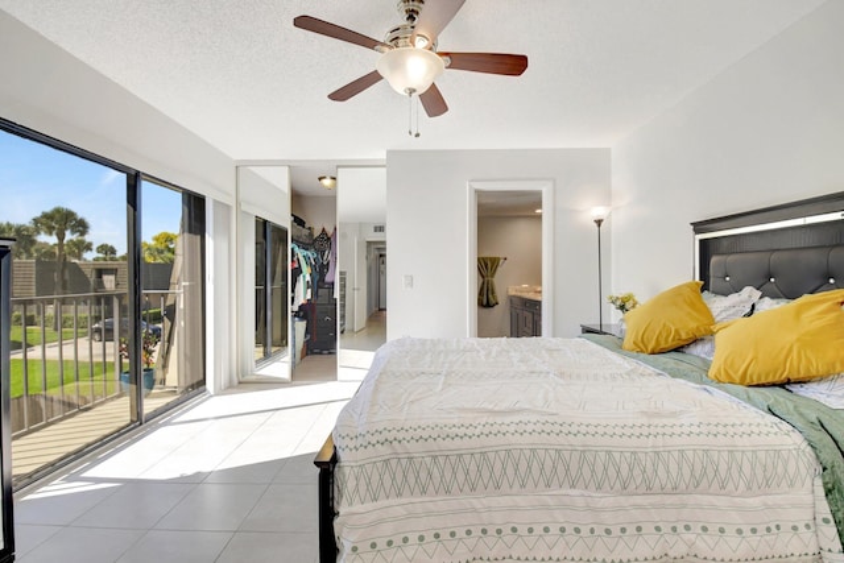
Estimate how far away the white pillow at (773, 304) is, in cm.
191.7
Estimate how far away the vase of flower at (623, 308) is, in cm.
320.7
